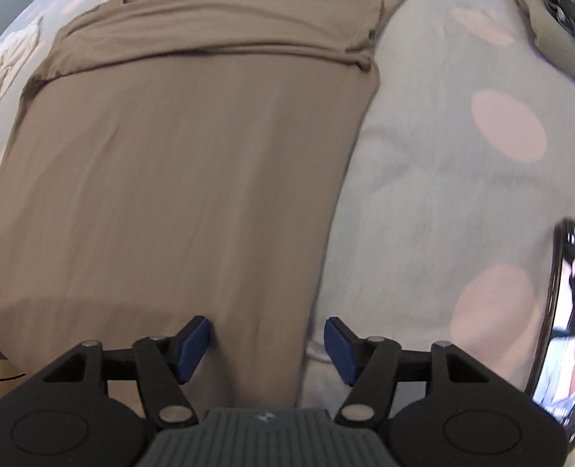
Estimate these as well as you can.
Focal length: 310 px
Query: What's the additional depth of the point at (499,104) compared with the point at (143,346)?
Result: Roughly 10.7cm.
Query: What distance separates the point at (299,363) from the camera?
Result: About 15.1cm from the camera.
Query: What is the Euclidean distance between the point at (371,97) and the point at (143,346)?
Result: That's roughly 20.5cm.
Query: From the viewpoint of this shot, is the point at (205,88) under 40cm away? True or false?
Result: True
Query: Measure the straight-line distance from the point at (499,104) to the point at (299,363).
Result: Approximately 24.2cm.
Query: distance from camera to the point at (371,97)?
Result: I'd say 20.1cm.
